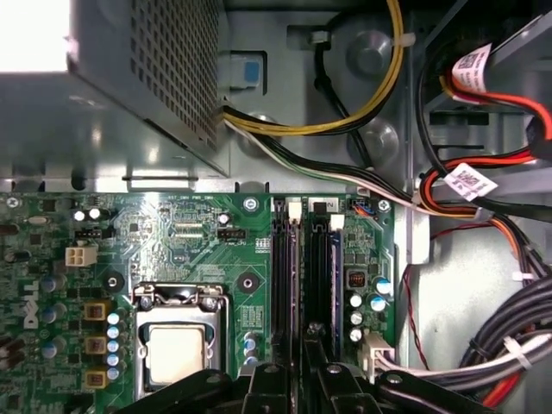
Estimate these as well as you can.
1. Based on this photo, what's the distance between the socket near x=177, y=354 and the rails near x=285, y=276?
73 millimeters
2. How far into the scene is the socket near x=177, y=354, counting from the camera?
182 millimeters
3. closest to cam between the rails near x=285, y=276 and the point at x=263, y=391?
the point at x=263, y=391
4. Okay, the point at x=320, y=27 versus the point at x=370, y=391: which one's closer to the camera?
the point at x=370, y=391
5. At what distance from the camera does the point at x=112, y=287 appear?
187 millimeters
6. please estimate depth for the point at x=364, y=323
178 millimeters
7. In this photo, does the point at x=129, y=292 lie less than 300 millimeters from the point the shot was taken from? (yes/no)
yes
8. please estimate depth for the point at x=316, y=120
197 millimeters
